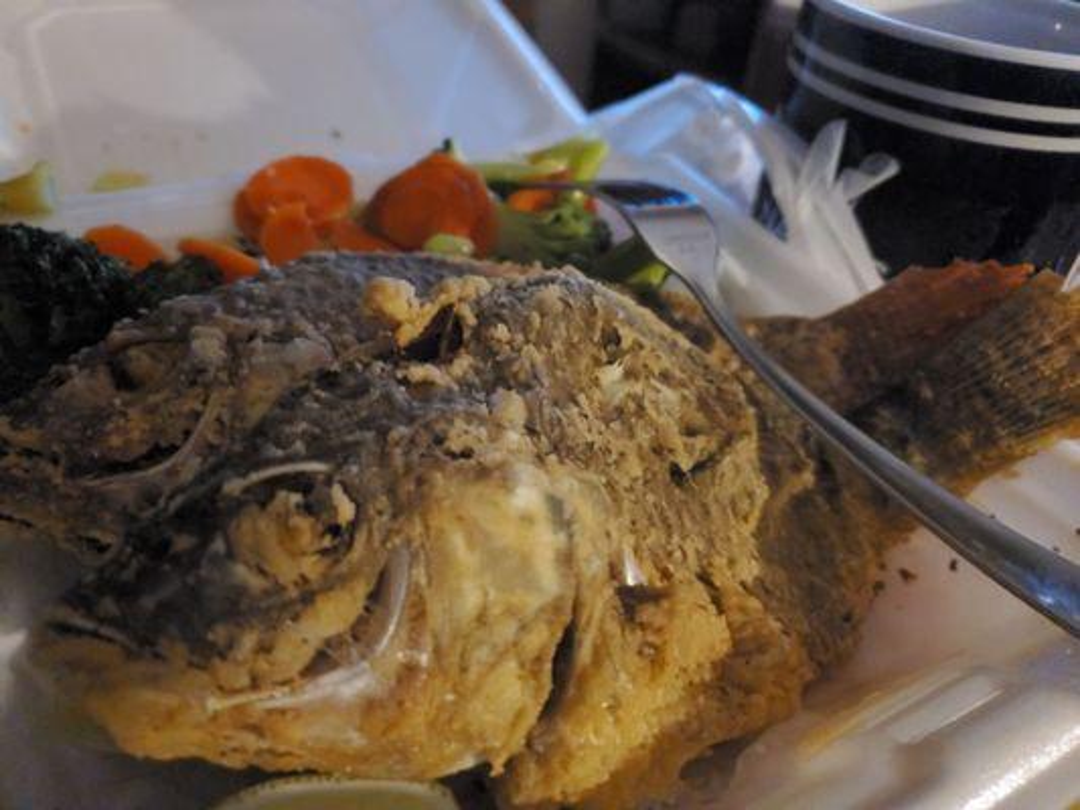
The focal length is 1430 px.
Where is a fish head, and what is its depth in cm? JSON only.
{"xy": [335, 598], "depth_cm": 19.7}
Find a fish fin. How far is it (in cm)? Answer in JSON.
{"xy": [888, 329], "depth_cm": 29.8}
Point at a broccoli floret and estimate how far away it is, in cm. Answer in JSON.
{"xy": [552, 233], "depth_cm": 37.1}
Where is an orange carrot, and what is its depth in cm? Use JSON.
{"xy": [434, 205], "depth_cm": 36.3}
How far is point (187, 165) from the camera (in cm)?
45.3
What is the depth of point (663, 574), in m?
0.228
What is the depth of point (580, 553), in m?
0.209
